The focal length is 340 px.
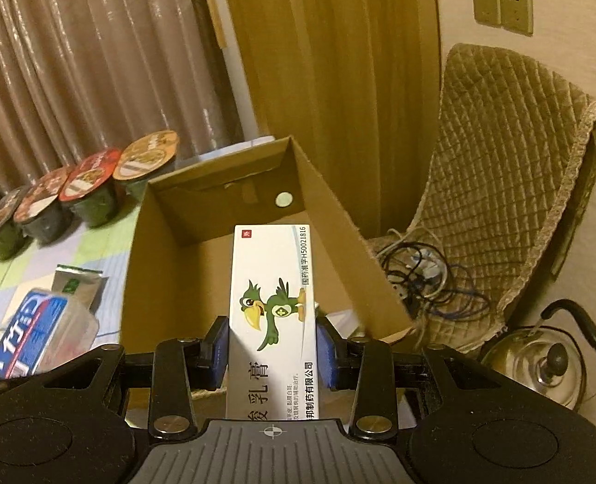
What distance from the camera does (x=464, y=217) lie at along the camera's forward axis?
765 mm

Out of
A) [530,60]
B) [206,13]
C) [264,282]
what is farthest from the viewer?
[206,13]

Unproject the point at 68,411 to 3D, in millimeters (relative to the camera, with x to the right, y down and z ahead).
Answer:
(-45, 34, 51)

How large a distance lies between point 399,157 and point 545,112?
19.53 inches

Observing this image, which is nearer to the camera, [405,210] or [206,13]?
[405,210]

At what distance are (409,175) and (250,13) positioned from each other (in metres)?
0.624

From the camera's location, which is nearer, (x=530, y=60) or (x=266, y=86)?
(x=530, y=60)

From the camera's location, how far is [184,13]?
1176mm

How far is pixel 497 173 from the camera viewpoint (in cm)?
61.5

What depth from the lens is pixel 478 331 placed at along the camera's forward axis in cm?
68.6

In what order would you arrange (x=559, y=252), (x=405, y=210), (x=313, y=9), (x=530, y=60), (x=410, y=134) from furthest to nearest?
(x=405, y=210) → (x=410, y=134) → (x=313, y=9) → (x=559, y=252) → (x=530, y=60)

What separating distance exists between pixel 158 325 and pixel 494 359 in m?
0.525

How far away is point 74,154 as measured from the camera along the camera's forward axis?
1.378m

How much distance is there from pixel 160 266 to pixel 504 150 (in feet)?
2.108

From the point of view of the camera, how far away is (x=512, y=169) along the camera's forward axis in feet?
1.861

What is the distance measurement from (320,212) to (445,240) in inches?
22.43

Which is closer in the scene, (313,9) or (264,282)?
(264,282)

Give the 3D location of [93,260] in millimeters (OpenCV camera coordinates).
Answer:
(-365, 34, 541)

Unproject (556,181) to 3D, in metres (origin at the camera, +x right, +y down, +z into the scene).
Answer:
(0.436, -0.101, 0.453)

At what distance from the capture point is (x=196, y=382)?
95 mm

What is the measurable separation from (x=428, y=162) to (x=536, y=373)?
696 mm

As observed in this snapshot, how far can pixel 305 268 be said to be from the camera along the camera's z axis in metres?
0.148

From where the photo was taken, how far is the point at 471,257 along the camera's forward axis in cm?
75.9
